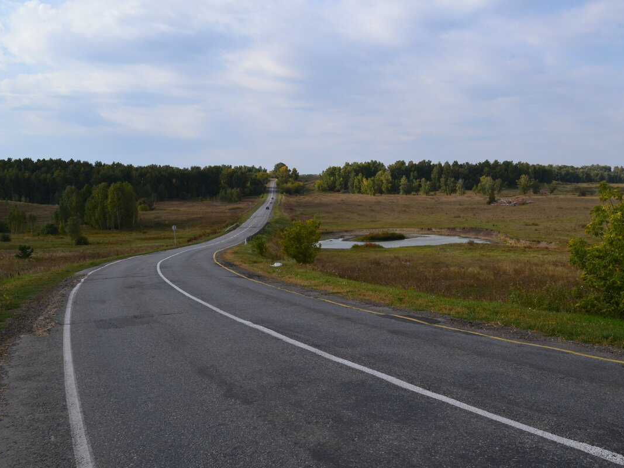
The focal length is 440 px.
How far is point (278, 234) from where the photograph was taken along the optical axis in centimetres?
6051

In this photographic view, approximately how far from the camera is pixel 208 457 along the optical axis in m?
4.76

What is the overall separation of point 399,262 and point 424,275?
9207 mm

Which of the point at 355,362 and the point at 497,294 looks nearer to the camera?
the point at 355,362

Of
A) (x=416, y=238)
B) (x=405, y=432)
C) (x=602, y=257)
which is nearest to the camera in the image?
(x=405, y=432)

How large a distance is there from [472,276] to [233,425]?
26528 millimetres

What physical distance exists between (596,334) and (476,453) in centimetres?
640

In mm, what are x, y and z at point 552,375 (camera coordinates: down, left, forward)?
(2198, -3732, 6806)

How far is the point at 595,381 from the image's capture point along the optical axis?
6.51 meters

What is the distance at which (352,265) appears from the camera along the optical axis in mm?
37172

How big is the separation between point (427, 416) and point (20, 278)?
1021 inches

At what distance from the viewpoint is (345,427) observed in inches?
207

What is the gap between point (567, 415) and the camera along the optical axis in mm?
5362

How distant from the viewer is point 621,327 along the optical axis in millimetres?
10442

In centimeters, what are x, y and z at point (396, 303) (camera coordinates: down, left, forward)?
(224, -272, 1413)

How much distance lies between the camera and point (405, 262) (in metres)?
40.4

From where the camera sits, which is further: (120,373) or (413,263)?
(413,263)

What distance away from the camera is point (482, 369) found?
720 cm

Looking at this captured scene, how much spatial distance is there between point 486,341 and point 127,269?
79.2ft

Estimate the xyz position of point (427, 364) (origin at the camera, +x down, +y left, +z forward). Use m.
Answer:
(2.23, -1.98, 7.53)

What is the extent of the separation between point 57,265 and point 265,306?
89.2ft

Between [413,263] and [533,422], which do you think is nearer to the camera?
[533,422]

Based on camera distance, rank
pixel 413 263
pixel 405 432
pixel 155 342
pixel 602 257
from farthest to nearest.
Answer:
pixel 413 263 > pixel 602 257 > pixel 155 342 > pixel 405 432
